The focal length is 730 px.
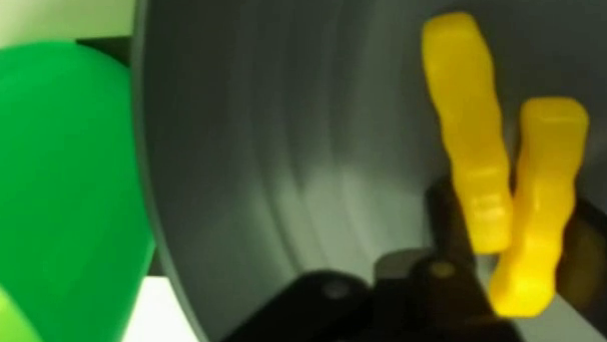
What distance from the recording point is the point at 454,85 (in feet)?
0.472

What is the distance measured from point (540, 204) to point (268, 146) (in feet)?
0.187

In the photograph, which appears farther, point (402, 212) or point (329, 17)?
point (402, 212)

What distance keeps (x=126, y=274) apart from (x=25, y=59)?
54 mm

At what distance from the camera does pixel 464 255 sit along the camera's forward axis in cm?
13.3

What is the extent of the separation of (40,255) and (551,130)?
0.094m

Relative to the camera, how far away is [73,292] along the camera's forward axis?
4.68 inches

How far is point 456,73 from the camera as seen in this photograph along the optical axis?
5.68 inches

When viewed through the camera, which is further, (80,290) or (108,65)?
(108,65)

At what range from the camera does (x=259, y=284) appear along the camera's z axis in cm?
16.4

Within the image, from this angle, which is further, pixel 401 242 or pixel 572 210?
pixel 401 242

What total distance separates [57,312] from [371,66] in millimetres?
78

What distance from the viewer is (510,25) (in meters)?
0.149

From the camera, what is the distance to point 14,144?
0.415ft

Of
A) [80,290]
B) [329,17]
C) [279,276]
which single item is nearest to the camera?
[80,290]

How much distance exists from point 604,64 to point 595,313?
0.052m

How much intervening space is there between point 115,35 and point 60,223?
65mm

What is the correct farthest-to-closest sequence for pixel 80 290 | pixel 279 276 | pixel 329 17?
pixel 279 276 → pixel 329 17 → pixel 80 290

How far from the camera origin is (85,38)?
0.574ft

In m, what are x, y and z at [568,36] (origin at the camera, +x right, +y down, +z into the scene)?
(0.055, -0.028, 0.148)

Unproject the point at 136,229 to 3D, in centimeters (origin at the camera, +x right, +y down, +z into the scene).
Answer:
(-3.1, 1.1, 14.3)

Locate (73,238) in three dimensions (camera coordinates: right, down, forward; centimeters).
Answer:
(-3.7, 1.1, 12.3)

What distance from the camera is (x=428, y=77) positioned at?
148mm
